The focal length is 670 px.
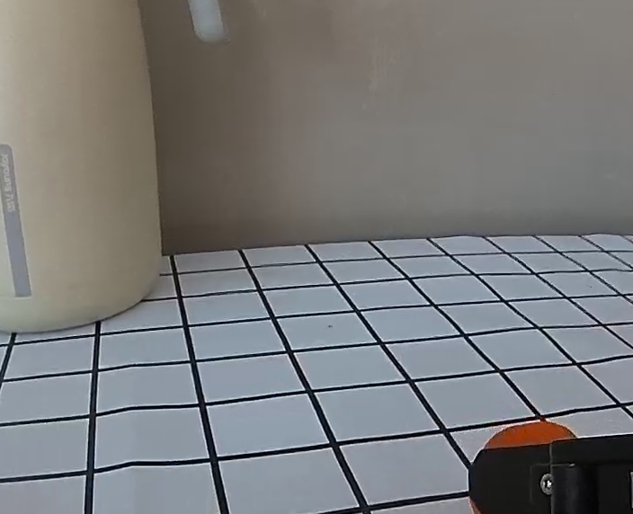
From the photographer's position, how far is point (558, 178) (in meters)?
0.55

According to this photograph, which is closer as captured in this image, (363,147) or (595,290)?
(595,290)

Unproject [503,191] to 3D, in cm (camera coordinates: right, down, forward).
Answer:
(15.3, -5.7, 53.8)

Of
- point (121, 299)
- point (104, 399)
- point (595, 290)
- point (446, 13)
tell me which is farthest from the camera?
point (446, 13)

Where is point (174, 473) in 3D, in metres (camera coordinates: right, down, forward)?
(-0.051, 0.078, 0.232)

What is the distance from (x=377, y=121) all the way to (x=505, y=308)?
0.18 meters

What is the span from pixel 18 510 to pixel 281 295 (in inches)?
8.37

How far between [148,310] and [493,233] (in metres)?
0.30

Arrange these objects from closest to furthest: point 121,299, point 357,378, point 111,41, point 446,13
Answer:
1. point 357,378
2. point 111,41
3. point 121,299
4. point 446,13

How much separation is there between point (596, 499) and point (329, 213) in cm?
41.1

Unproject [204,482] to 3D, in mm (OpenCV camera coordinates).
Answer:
(-39, 80, 226)

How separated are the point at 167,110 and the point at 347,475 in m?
0.31

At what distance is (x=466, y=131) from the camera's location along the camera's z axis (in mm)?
516

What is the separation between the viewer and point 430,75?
49.5 cm

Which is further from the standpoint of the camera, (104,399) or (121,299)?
(121,299)

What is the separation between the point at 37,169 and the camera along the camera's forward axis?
0.31m

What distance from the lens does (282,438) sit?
10.06 inches

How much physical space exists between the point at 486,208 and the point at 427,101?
0.10m

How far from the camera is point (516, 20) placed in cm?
49.8

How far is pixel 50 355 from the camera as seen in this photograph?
31.6cm

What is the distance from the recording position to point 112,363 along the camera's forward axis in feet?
1.02

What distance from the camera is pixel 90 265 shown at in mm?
336

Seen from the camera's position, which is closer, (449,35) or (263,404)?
(263,404)
